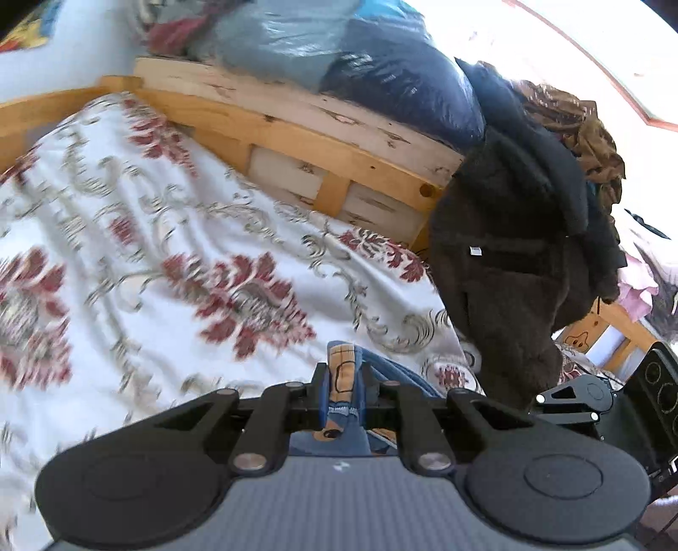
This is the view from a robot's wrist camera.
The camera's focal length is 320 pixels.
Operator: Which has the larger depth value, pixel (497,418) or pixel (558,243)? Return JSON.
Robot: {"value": "pixel (558,243)"}
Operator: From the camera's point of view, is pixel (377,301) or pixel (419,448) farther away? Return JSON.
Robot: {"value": "pixel (377,301)"}
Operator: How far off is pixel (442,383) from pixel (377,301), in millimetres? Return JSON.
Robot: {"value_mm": 135}
